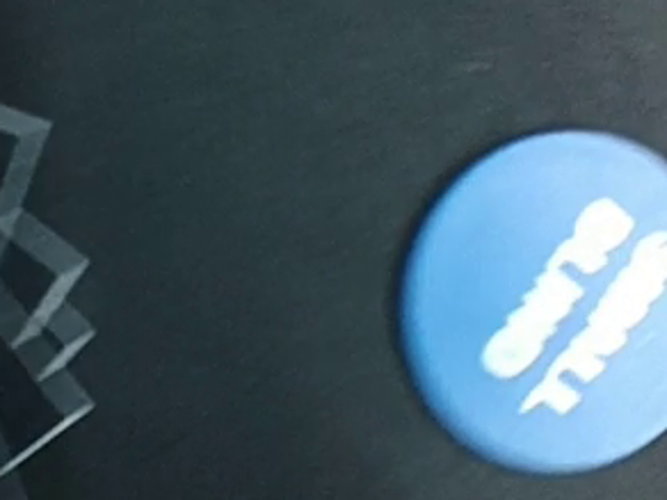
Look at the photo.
I need the actual distance from the blue disc located at (565, 300) to the spot at (325, 192), not the on-screen one. Use m. Digits only.

0.037

How far does the blue disc located at (565, 300) lie from the point of view of this shot, in m? Digits only.

0.104

Let me know the depth of the spot at (135, 355). Use m. Digits only.

0.108

So how far away from us is the spot at (325, 192) in this picture, in m? Digits only.

0.107

How far from the camera would you say the spot at (211, 58) is, in m? Digits only.

0.106

